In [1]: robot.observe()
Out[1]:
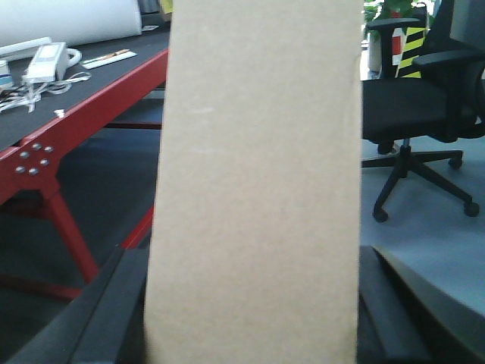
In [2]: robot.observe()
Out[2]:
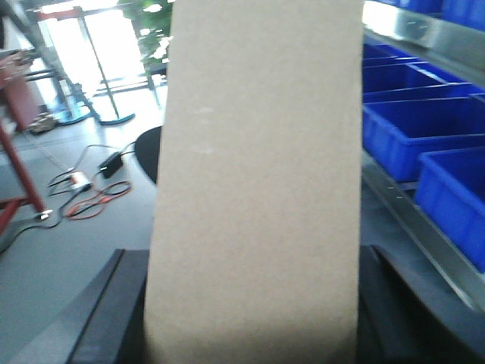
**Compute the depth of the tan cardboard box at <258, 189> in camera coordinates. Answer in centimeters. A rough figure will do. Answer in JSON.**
{"value_cm": 8}

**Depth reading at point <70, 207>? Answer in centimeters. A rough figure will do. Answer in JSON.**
{"value_cm": 206}

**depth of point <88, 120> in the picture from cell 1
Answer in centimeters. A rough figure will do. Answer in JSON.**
{"value_cm": 115}

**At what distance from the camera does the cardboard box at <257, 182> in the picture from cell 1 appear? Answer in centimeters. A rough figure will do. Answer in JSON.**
{"value_cm": 8}

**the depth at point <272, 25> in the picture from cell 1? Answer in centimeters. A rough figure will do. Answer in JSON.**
{"value_cm": 9}

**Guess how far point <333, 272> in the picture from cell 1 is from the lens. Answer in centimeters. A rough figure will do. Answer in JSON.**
{"value_cm": 8}

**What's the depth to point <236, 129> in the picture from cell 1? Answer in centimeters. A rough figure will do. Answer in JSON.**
{"value_cm": 9}

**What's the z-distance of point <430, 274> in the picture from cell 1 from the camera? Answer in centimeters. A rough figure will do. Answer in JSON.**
{"value_cm": 136}

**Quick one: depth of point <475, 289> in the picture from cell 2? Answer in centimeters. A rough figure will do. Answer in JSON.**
{"value_cm": 95}

